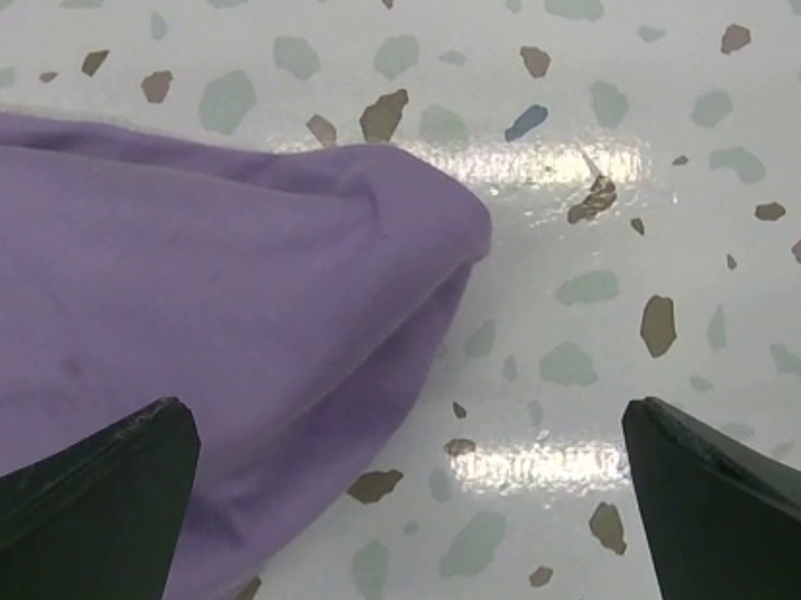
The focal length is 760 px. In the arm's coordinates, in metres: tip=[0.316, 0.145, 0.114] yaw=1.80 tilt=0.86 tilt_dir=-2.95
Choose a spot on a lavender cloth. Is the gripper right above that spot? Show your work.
Lavender cloth: at (0, 279)
Where the gripper would land: (399, 380)
Offset right in the picture ≈ -0.107 m
Offset up in the picture ≈ 0.029 m
Picture right, in the arm's axes = (cos(yaw), sin(yaw)) = (cos(1.80), sin(1.80)) = (-0.227, 0.974)
Picture up, in the arm's axes = (-sin(yaw), cos(yaw)) = (-0.974, -0.227)
Move = offset right × picture right + offset up × picture up = -0.107 × (-0.227, 0.974) + 0.029 × (-0.974, -0.227) = (-0.004, -0.111) m
Goal = tip + move = (0.316, 0.145) + (-0.004, -0.111) = (0.312, 0.034) m
Distance to move = √((-0.004)² + (-0.111)²) = 0.111 m
Lined up (within 0.02 m)? 0.111 ≥ 0.02, so no
